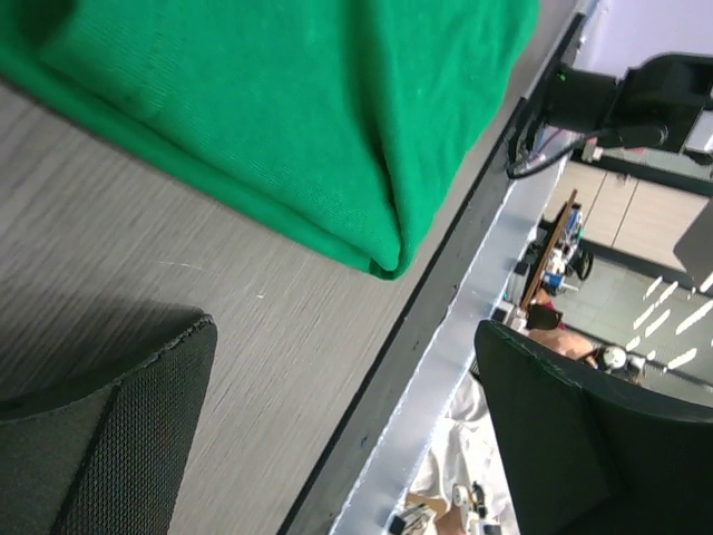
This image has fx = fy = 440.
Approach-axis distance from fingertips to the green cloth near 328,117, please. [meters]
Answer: 0.045m
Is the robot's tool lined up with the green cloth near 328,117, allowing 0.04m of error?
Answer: no
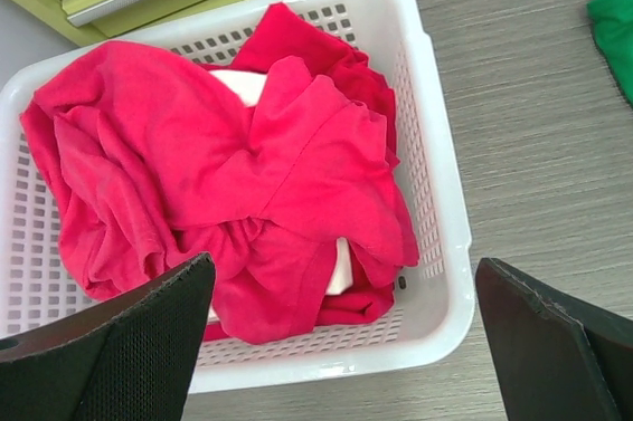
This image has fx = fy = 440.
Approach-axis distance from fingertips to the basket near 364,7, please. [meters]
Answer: 0.232m
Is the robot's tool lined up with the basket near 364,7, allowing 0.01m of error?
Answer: no
